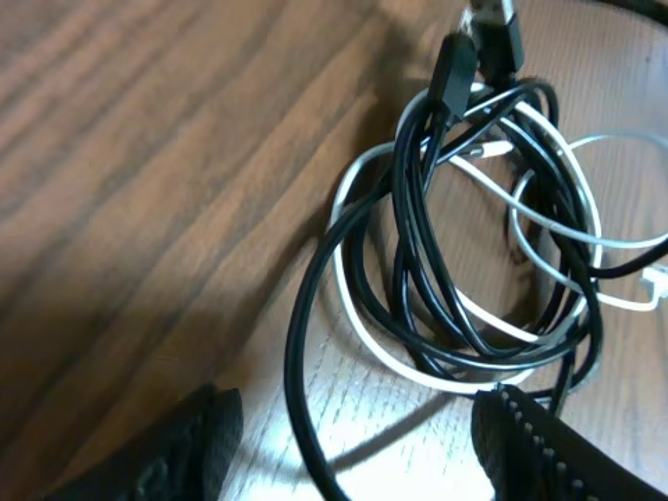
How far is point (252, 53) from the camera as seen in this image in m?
0.137

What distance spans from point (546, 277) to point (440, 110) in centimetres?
9.6

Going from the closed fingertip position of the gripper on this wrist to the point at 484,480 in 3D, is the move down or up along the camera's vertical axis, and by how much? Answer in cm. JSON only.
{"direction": "down", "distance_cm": 4.6}

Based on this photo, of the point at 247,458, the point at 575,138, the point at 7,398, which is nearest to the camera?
the point at 7,398

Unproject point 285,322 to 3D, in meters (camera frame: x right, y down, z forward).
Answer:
(-0.013, 0.020, 0.126)

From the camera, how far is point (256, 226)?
127mm

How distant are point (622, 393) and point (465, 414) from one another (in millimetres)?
111

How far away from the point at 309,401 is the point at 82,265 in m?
0.066

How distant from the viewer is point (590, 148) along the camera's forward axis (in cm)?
24.0

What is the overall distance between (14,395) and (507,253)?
16.5cm

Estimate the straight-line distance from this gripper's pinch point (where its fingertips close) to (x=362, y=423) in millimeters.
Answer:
41

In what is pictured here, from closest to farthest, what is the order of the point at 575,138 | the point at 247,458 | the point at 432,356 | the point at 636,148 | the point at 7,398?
1. the point at 7,398
2. the point at 247,458
3. the point at 432,356
4. the point at 575,138
5. the point at 636,148

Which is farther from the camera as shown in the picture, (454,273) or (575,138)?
(575,138)

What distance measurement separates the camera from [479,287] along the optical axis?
171mm

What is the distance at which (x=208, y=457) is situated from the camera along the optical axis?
3.40 inches

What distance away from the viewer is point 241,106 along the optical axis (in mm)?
132

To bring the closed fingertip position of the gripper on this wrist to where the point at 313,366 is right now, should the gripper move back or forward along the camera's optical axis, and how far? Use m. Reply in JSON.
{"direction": "forward", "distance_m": 0.033}

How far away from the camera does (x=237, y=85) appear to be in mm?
133

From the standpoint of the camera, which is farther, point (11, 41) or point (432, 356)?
point (432, 356)

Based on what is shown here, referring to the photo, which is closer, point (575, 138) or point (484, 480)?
point (484, 480)

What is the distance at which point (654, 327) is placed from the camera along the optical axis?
24.1 centimetres

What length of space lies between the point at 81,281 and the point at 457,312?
101 mm

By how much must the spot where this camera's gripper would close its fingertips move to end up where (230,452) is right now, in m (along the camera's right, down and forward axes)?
(-0.028, 0.012, 0.008)

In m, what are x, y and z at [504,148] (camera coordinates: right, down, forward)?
(0.071, -0.043, 0.185)

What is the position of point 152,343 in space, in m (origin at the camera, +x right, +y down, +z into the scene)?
(-0.042, 0.022, 0.108)

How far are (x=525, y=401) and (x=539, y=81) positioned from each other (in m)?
0.139

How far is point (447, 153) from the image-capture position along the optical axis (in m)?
0.151
